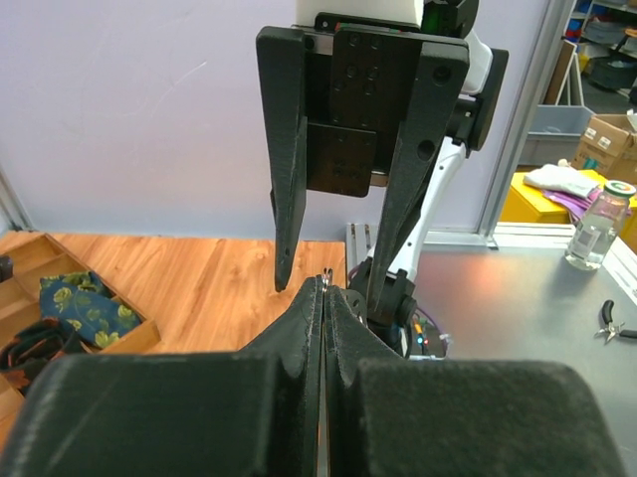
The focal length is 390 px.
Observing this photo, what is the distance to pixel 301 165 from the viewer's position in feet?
0.649

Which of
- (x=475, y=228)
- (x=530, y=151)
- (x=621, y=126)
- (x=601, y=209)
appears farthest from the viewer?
(x=530, y=151)

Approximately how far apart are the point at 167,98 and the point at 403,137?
2.106 ft

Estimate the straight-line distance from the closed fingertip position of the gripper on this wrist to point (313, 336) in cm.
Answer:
5.8

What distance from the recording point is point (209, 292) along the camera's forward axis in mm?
679

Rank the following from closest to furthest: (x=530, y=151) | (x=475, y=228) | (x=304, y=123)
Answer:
(x=304, y=123) < (x=475, y=228) < (x=530, y=151)

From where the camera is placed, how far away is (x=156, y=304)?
0.654m

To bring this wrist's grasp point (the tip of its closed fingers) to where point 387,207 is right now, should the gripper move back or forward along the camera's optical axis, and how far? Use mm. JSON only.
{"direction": "forward", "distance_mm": 35}

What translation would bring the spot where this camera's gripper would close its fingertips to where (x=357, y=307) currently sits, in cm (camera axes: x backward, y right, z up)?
(-35.2, 4.3, -6.6)

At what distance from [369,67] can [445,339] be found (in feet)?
1.690

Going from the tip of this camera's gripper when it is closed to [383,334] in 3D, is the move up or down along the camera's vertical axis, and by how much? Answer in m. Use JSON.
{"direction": "down", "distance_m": 0.108}

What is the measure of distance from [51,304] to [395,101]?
586 mm

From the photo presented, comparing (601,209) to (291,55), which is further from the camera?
(601,209)

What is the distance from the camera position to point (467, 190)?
0.785 m

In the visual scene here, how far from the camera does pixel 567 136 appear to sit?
1.856 m

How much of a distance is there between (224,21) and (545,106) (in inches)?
78.82

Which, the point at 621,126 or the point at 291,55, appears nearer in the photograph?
the point at 291,55

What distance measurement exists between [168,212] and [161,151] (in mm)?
141

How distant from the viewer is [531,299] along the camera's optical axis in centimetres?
68.4

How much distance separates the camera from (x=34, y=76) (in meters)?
0.675

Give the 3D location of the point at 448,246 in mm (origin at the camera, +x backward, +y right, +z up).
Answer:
(-800, 255, -10)

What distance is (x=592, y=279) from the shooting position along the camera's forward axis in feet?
2.386

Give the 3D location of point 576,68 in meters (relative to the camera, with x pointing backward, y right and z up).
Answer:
(-3.121, 2.050, 1.417)

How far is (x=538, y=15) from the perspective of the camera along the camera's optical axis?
602 millimetres

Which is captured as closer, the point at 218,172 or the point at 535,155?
the point at 218,172

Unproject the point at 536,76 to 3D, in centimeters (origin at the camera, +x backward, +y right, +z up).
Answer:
(-64.6, 35.7, 27.9)

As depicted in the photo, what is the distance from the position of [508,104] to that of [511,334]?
1.304ft
